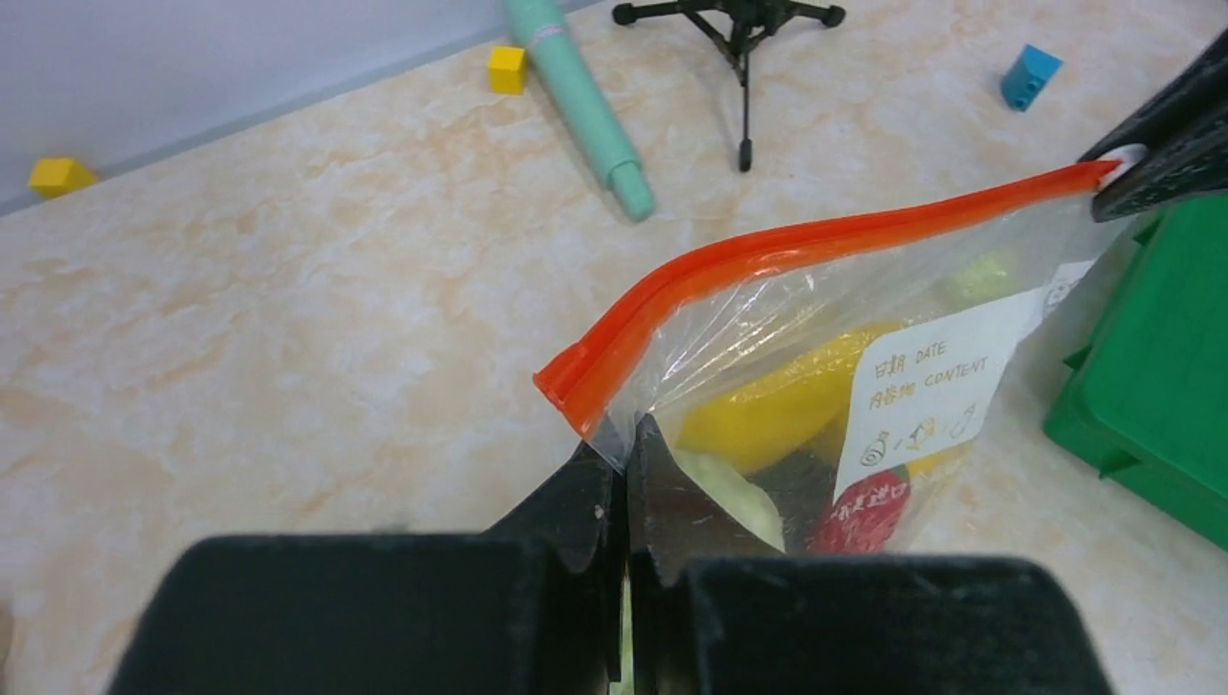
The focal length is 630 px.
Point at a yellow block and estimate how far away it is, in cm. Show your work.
Position in the image: (504, 67)
Endpoints: (506, 47), (506, 93)
Span in pixels = 93 - 47 = 46 px
Physical span ≈ 3.4 cm
Distance = focal length * physical span / span in pixels = 630 * 3.4 / 46 = 46.6 cm
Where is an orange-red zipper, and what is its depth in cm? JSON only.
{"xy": [811, 239], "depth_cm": 15.1}
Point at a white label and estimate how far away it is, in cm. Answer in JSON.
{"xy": [943, 384], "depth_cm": 19.8}
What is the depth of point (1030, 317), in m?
0.212
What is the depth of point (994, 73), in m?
0.523
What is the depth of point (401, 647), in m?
0.031
